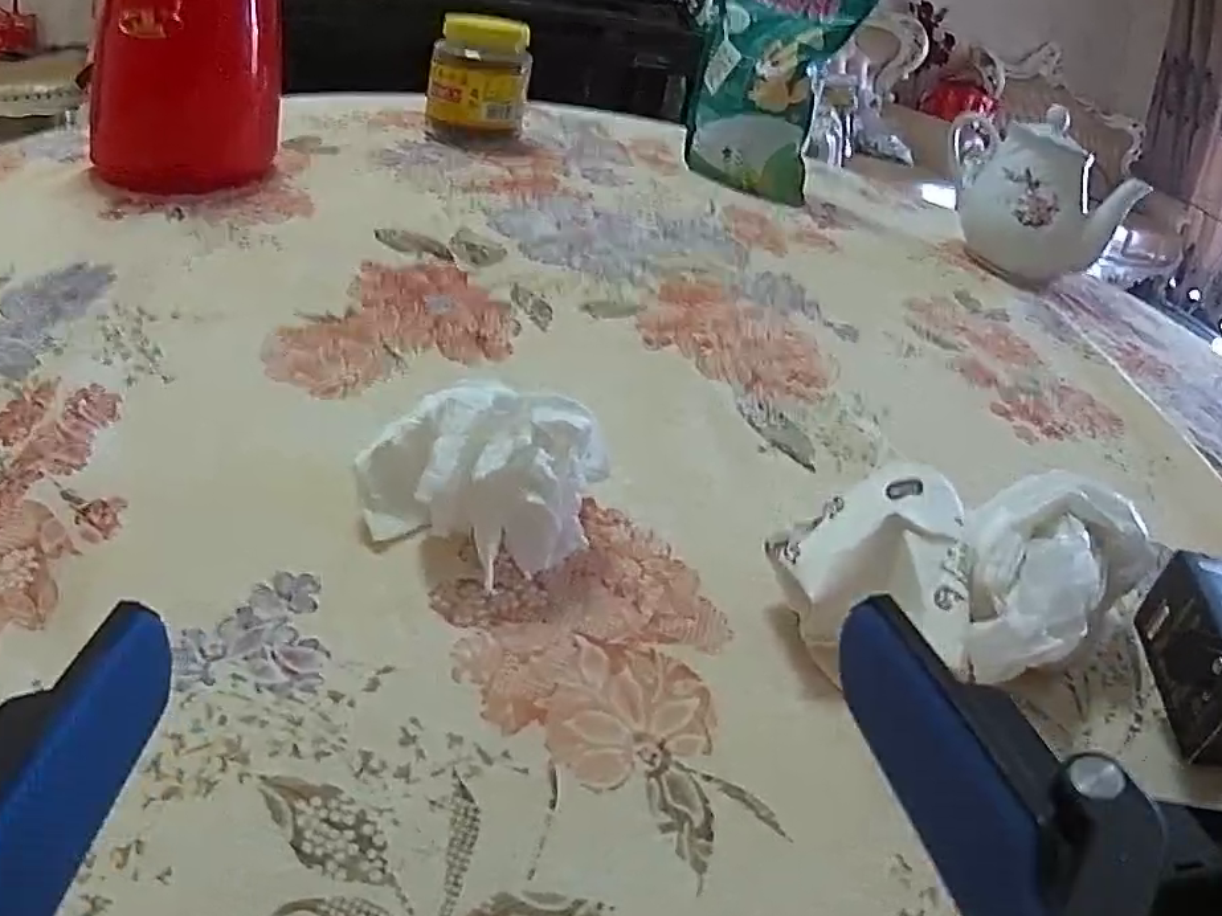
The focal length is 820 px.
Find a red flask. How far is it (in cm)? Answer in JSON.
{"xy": [189, 15], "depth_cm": 45.2}
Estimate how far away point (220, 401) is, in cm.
30.4
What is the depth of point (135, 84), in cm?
45.9
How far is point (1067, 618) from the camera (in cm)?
18.1
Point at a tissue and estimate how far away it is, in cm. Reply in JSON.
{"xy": [491, 462], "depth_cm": 23.1}
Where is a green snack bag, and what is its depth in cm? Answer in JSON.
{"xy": [785, 3], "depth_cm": 65.2}
